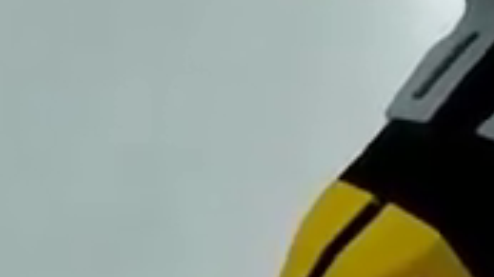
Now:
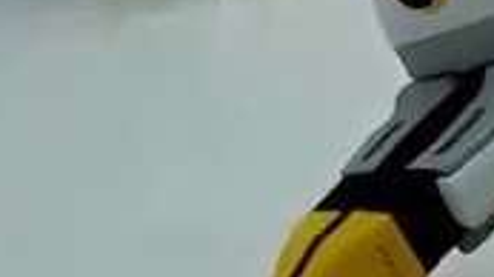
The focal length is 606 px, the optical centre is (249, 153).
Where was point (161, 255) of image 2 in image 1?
[94, 250]
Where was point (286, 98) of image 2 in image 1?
out of view
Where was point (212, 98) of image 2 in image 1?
out of view
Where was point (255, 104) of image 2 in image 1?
out of view
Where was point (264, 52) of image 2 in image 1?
out of view
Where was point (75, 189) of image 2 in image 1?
out of view
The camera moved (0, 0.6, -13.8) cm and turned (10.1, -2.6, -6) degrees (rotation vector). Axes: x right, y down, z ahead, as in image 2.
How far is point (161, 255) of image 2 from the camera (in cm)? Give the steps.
Match in image 1: (94, 250)
Lens distortion: too large to triangulate
Depth ≈ 33.1 cm
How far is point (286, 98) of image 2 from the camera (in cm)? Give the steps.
Match in image 1: out of view, so can't triangulate
Depth ≈ 51.6 cm
